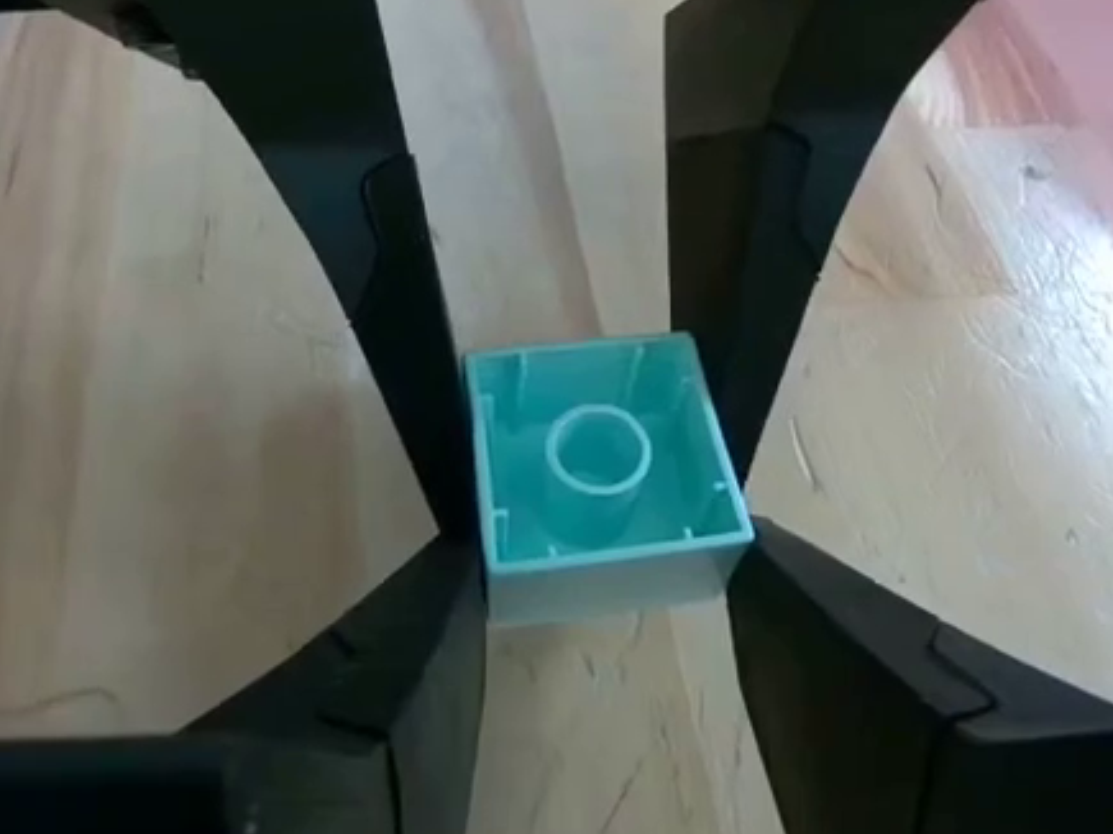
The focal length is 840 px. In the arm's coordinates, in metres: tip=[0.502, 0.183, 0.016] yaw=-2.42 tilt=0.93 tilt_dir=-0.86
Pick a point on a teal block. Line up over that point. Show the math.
Teal block: pixel (612, 505)
Going straight down, the gripper lands at: (623, 570)
Gap right in the picture ~ -0.002 m
Gap up in the picture ~ 0.003 m
Picture right, in the arm's axes = (cos(yaw), sin(yaw)) = (cos(-2.42), sin(-2.42)) = (-0.751, -0.661)
Picture up, in the arm's axes = (-sin(yaw), cos(yaw)) = (0.661, -0.751)
Move = gap right * picture right + gap up * picture up = -0.002 * (-0.751, -0.661) + 0.003 * (0.661, -0.751) = (0.003, -0.001) m
New position = tip + move = (0.502, 0.183) + (0.003, -0.001) = (0.505, 0.182) m
Distance to move = sqrt(0.003**2 + (-0.001)**2) = 0.003 m
Already lined up (within 0.02 m)? 0.003 < 0.02, so yes
